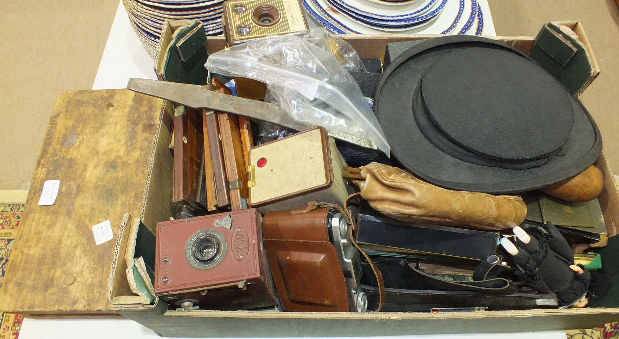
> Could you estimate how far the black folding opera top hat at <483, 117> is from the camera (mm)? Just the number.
585
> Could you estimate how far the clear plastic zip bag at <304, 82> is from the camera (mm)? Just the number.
640
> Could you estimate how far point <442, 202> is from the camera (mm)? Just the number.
554
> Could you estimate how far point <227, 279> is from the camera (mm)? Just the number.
529
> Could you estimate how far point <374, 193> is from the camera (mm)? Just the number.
574
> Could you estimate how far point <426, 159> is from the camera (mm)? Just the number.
603
